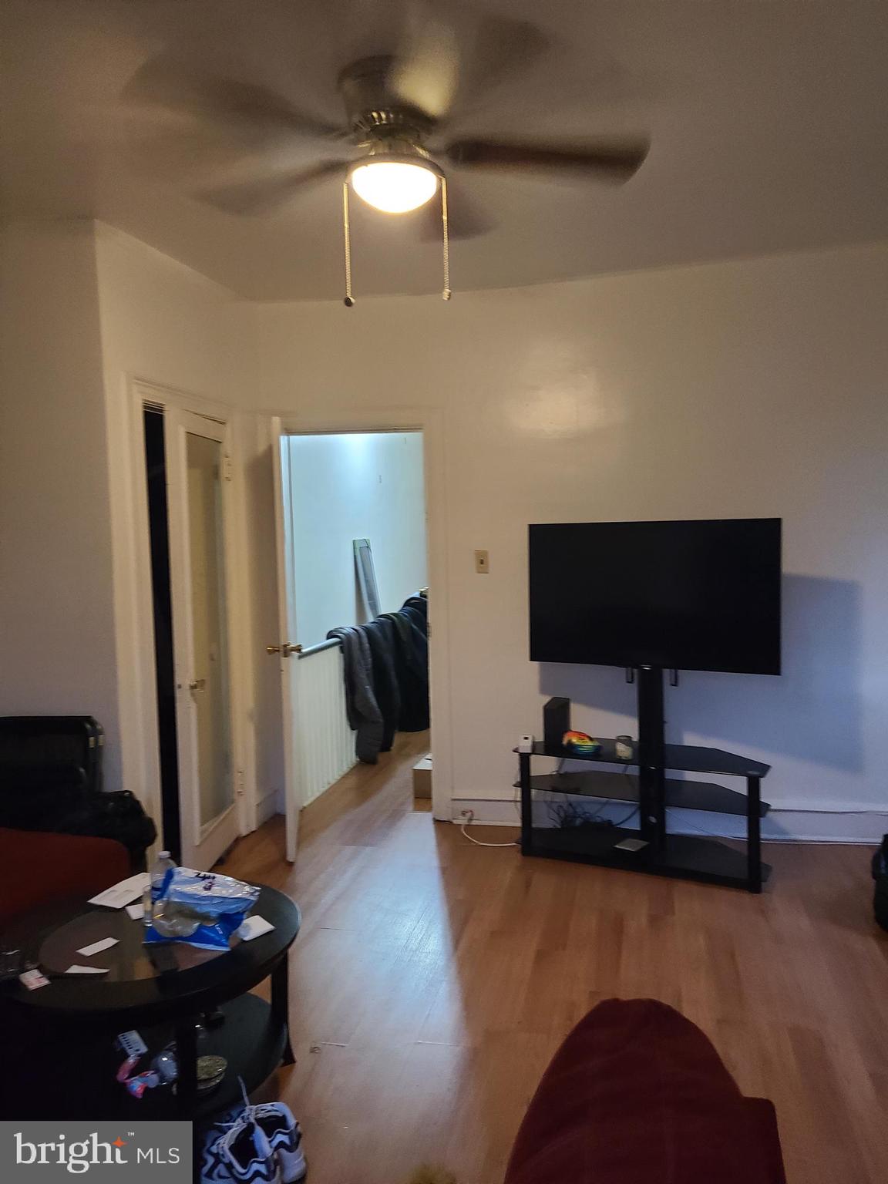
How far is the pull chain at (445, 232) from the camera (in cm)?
235.6
